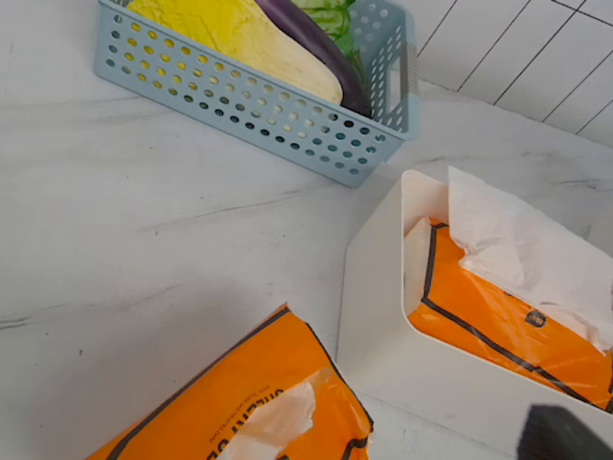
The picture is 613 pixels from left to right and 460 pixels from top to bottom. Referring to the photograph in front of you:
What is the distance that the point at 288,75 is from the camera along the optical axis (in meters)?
0.44

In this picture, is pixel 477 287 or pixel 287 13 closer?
pixel 477 287

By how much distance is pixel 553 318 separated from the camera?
40.3cm

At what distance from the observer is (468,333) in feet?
1.21

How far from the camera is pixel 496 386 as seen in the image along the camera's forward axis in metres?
0.37

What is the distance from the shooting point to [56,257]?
13.60 inches

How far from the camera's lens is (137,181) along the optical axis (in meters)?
0.41

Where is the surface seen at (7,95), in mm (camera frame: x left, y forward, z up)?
(240, 388, 100)

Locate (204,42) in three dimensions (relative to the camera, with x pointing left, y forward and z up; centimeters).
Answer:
(8.3, 41.5, 14.5)

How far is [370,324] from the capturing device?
380mm

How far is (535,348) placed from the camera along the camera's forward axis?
0.38 m

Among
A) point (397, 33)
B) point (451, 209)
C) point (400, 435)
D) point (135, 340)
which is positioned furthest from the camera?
point (397, 33)

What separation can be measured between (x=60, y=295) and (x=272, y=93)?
8.68 inches

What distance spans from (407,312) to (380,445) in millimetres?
94

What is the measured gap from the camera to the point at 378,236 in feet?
1.33

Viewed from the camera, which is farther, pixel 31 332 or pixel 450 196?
pixel 450 196

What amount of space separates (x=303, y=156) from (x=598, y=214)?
1.282ft

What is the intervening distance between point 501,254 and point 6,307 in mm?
322

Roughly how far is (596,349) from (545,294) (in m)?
0.05

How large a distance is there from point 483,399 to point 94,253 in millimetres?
271

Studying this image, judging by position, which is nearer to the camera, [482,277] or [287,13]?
[482,277]

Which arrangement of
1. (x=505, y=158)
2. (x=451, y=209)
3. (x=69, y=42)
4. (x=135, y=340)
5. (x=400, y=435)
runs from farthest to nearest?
(x=505, y=158), (x=69, y=42), (x=400, y=435), (x=451, y=209), (x=135, y=340)

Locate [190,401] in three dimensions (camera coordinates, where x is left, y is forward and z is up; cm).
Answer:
(5.7, 26.6, -7.6)
